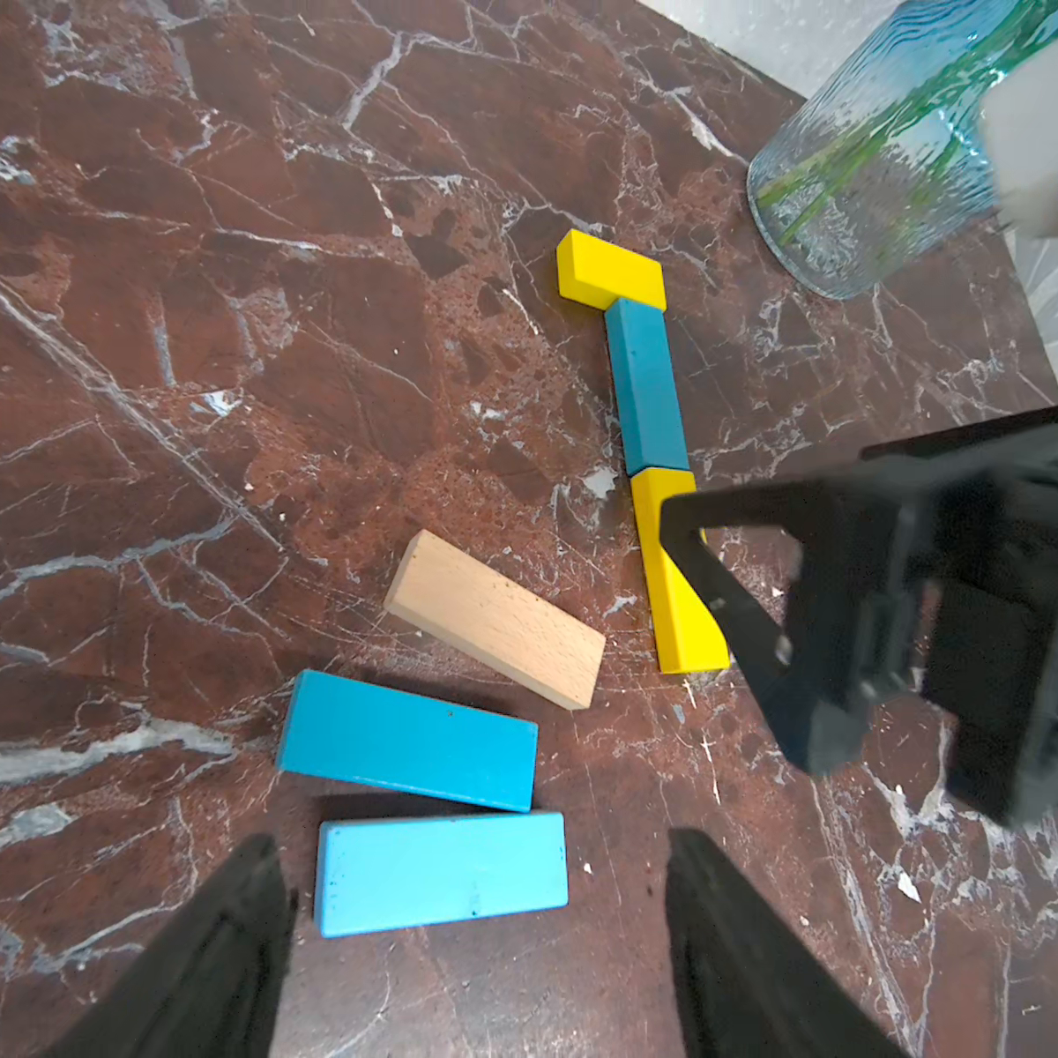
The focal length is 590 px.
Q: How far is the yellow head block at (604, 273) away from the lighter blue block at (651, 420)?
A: Somewhere around 0.080 m.
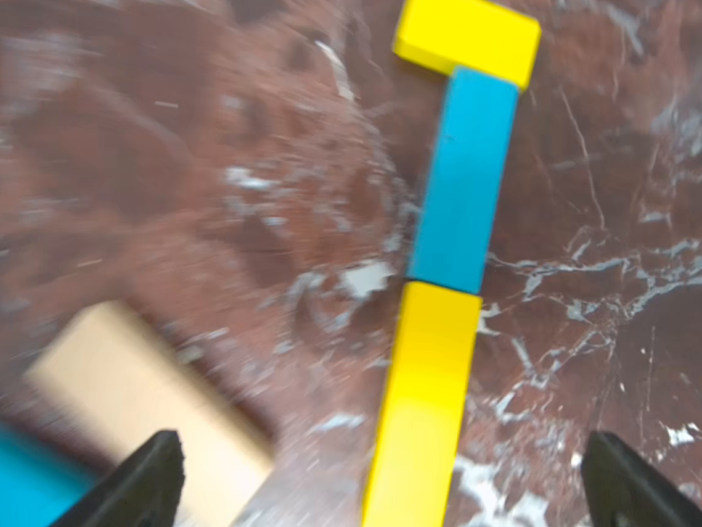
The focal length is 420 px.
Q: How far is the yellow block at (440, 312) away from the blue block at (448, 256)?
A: Somewhere around 0.022 m.
